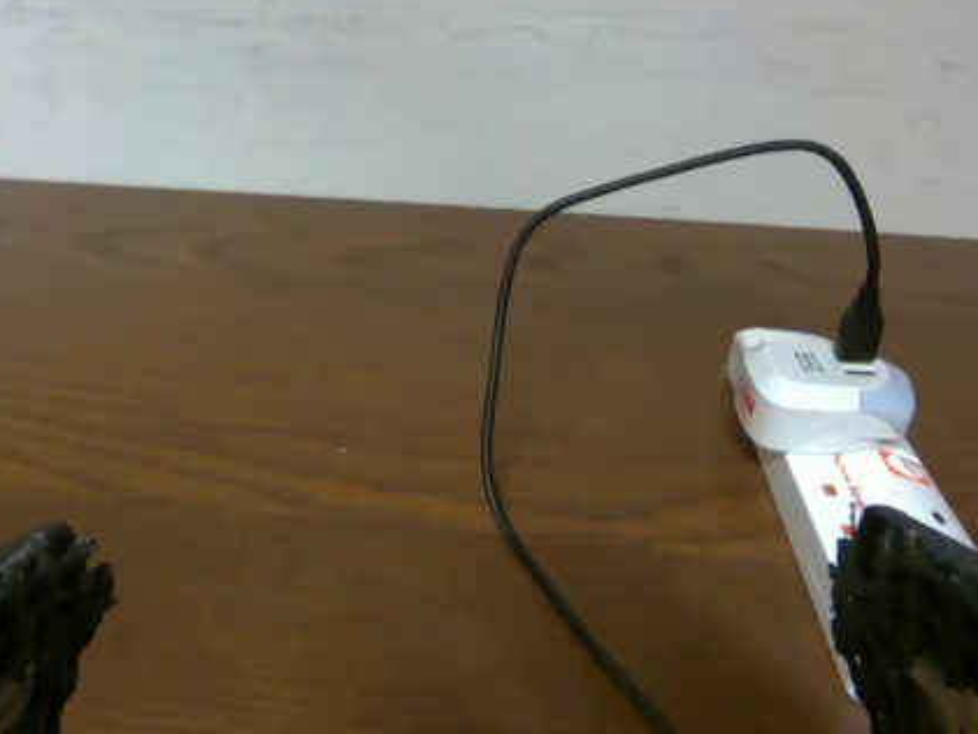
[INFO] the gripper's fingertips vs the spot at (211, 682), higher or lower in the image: Higher
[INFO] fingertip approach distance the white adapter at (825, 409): 21 cm
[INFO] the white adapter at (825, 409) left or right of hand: Right
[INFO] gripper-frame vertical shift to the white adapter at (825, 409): 10 cm down
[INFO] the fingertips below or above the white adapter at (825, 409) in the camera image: Below
